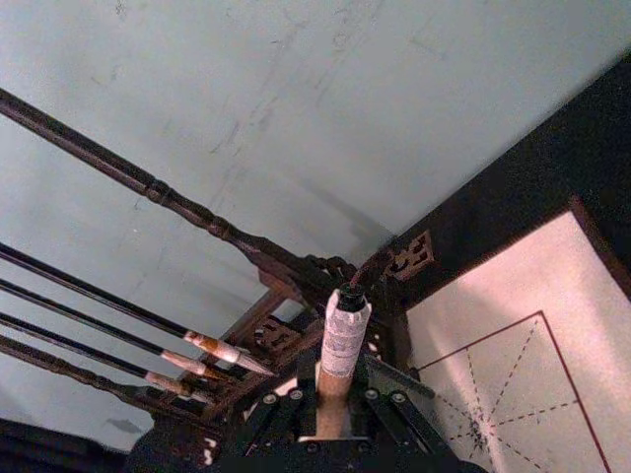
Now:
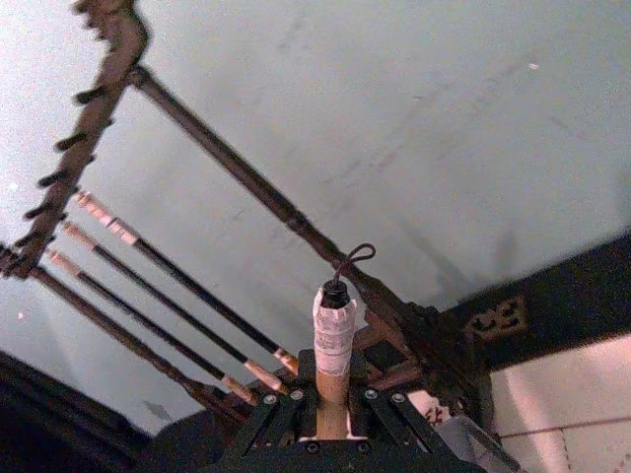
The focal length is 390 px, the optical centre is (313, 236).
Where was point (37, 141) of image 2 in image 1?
out of view
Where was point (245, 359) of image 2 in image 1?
[161, 350]
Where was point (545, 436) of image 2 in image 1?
[454, 357]
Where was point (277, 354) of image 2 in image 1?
[187, 337]
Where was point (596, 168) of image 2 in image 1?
[468, 85]
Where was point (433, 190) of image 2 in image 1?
[321, 139]
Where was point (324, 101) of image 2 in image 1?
[183, 62]
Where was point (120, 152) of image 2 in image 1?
out of view
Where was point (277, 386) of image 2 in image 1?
[201, 371]
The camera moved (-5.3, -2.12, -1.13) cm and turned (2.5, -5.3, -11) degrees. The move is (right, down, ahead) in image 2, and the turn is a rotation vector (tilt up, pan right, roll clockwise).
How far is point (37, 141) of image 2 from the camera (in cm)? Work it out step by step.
Same point in image 1: out of view, so can't triangulate
Depth by eye ≈ 42.5 cm
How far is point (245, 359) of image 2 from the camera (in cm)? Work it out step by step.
Same point in image 1: (161, 350)
Lens distortion: small
With the camera's turn undone = (161, 350) rotated by (-2.5, 5.3, 11) degrees = (180, 337)
Disparity in x = 180 − 245 = -65 px
Pixels from centre = 180 − 313 = -133 px
Depth = (focal length × move right − pixels from centre × move ahead) / disparity = (390 × (-5.3) − (-133) × (-1.13)) / (-65) = (-2067 − 150.29) / (-65) = -2217.29 / (-65) = 34.1 cm
